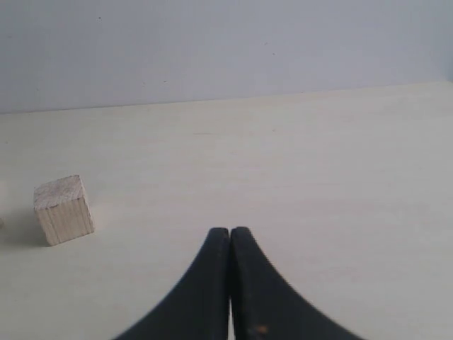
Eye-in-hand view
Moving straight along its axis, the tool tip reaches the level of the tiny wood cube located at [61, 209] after 9.0 inches.
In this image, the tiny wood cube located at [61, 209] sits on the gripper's left.
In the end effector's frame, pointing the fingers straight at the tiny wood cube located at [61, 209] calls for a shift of 6.7 inches left and 4.2 inches down.
